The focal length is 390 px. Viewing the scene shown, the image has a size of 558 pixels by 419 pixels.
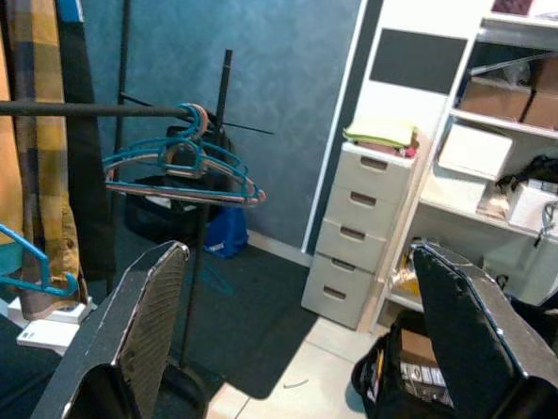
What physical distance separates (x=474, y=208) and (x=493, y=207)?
0.083 metres

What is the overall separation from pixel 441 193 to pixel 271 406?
0.890 m

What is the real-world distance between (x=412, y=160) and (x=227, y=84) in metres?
0.805

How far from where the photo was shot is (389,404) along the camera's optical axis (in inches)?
43.37

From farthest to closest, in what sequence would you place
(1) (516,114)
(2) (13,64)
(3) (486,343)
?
1. (1) (516,114)
2. (2) (13,64)
3. (3) (486,343)

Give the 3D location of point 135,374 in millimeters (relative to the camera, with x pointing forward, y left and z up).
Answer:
(72, 27, -31)

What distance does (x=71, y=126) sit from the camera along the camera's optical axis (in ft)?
1.785

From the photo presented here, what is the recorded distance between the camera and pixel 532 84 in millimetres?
1234

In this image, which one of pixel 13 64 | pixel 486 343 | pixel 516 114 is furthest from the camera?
pixel 516 114

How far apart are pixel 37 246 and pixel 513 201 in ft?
4.468

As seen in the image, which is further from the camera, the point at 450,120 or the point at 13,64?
the point at 450,120

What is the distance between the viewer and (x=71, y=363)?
0.220 ft

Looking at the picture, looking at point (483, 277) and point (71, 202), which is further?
point (71, 202)

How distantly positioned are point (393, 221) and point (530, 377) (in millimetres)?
1349

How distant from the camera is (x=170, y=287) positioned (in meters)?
0.094

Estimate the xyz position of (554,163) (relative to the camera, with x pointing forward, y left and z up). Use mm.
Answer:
(1278, -921, 154)

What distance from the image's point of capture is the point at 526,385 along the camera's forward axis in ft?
0.216

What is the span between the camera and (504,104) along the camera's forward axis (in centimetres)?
124.1

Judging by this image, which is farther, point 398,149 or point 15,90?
point 398,149

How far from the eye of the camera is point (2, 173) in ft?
1.529

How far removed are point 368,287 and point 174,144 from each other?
102.1 centimetres

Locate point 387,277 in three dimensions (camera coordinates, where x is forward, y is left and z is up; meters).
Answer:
(1.479, -0.417, -0.261)

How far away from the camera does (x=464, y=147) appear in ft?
4.141
